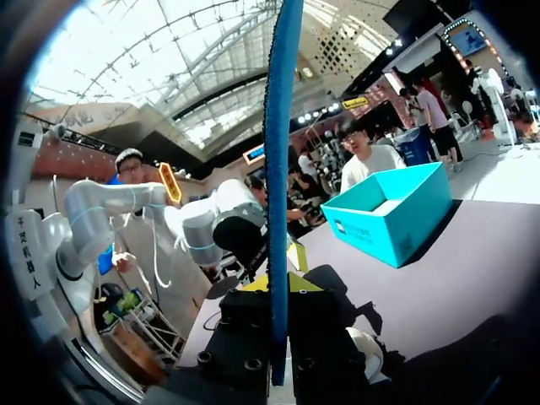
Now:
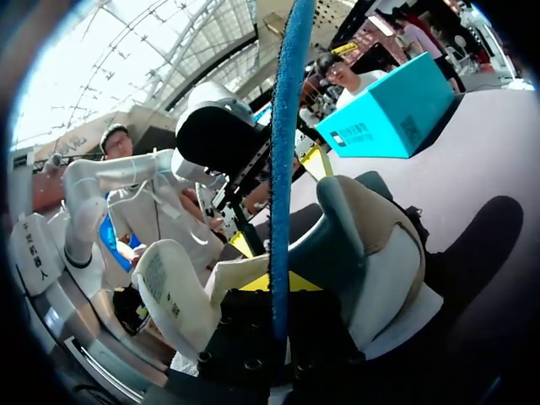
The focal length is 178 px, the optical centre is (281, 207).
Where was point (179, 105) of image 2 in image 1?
[186, 118]
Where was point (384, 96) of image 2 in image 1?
[393, 222]
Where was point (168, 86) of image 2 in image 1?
[182, 95]
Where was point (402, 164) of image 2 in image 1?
[391, 273]
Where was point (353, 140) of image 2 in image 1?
[354, 235]
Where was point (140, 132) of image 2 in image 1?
[144, 133]
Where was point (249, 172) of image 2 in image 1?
moved
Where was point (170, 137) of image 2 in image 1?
[170, 149]
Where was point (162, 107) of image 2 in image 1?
[170, 115]
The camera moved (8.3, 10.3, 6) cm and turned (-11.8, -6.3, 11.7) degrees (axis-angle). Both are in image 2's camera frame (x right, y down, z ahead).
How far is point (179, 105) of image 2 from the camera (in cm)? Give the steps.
Match in image 1: (186, 118)
Lens distortion: too large to triangulate
Estimated depth ~ 442.6 cm
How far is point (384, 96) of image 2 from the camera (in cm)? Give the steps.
Match in image 1: (393, 222)
Lens distortion: too large to triangulate
Estimated depth ~ 21.8 cm
